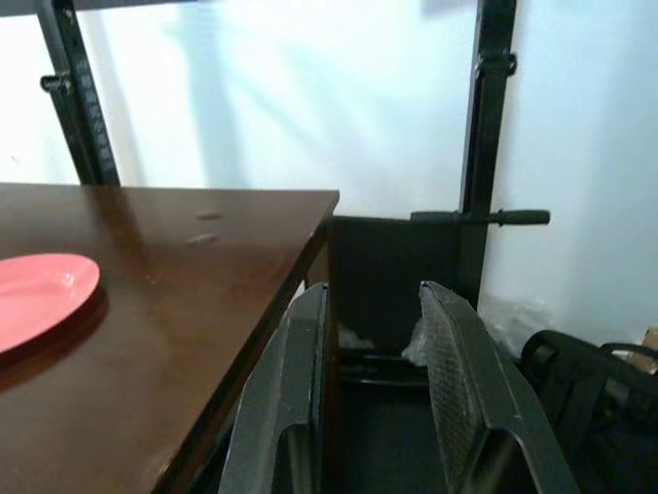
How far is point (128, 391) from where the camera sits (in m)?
0.32

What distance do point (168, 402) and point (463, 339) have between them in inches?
11.08

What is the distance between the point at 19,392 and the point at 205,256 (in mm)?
229

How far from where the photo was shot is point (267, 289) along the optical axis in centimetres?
43.3

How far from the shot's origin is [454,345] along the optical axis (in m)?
0.08

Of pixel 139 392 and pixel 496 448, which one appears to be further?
pixel 139 392

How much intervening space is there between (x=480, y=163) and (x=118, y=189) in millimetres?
675

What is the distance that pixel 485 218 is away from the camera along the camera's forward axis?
0.82 metres

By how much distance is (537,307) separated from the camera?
101.8 cm

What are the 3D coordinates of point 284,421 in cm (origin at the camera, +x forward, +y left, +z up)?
(6.5, 0.7, -2.8)

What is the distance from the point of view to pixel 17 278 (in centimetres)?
47.3

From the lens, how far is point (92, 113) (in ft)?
2.98

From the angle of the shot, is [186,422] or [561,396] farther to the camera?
[561,396]

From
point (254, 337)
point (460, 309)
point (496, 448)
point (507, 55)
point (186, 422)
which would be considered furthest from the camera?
point (507, 55)

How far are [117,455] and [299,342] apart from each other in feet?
0.84

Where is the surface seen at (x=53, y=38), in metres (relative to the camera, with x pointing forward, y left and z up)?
(0.833, 0.553, 0.408)

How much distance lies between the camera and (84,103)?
891 millimetres

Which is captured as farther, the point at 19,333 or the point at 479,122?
the point at 479,122

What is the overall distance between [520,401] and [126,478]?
0.26 meters

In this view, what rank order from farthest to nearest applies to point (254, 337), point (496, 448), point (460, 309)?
point (254, 337), point (460, 309), point (496, 448)

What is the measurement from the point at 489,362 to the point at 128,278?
0.47 meters

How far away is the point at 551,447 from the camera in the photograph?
0.209 feet

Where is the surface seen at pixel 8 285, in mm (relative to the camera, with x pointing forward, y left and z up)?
(464, 359, -49)
